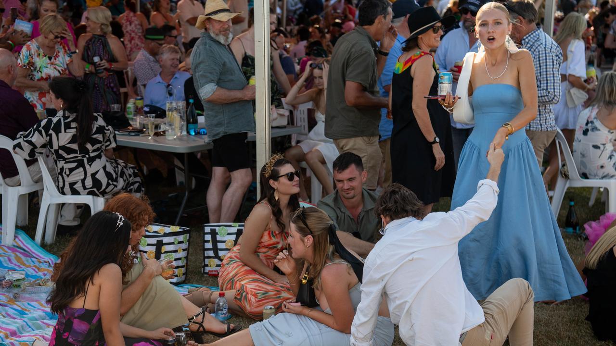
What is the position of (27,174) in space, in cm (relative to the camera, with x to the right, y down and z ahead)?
(-225, 1, 514)

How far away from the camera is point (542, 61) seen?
441 cm

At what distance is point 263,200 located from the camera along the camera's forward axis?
3.86 m

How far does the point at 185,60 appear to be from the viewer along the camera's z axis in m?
6.91

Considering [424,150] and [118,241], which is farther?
[424,150]

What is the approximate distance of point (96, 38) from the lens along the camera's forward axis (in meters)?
6.81

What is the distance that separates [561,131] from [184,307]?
4821mm

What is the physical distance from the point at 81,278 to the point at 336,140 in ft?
8.30

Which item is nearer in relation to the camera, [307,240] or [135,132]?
[307,240]

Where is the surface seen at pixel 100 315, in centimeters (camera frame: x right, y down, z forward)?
(-85, 58, 262)

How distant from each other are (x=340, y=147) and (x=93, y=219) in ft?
7.87

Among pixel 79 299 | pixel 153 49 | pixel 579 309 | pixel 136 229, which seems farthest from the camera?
pixel 153 49

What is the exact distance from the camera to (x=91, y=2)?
8.05 metres

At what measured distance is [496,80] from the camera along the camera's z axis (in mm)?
3520

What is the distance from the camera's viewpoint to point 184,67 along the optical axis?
7023mm

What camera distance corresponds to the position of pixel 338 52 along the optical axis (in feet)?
15.1

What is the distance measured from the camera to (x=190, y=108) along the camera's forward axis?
574cm

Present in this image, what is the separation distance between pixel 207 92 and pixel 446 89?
192 cm

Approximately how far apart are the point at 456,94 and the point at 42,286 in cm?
285

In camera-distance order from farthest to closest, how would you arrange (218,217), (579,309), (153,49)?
(153,49)
(218,217)
(579,309)

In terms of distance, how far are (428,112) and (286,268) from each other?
1444 mm

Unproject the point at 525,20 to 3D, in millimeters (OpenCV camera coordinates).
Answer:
(1588, -1114, 4672)
